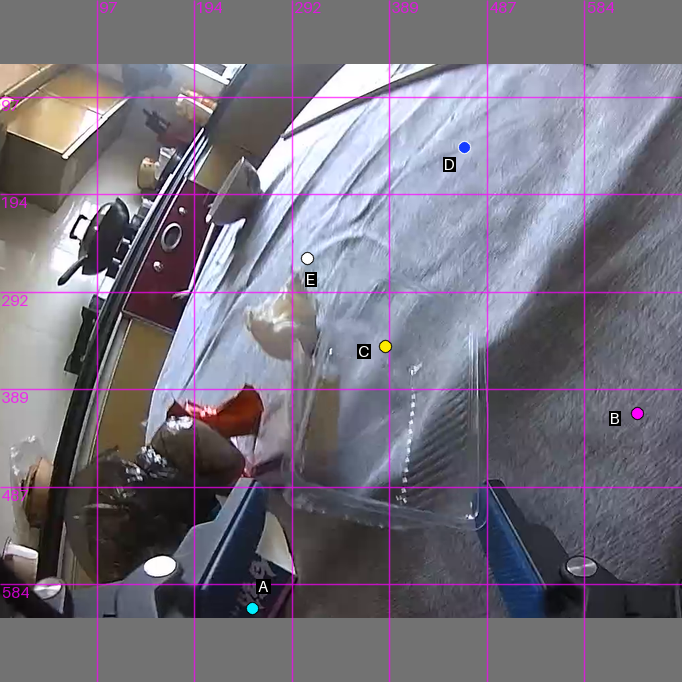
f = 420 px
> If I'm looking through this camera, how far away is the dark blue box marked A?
18 centimetres
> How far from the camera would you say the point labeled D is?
21 centimetres
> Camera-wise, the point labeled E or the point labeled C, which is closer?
the point labeled C
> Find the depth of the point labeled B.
9 centimetres
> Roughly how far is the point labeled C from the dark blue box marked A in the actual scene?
16 centimetres
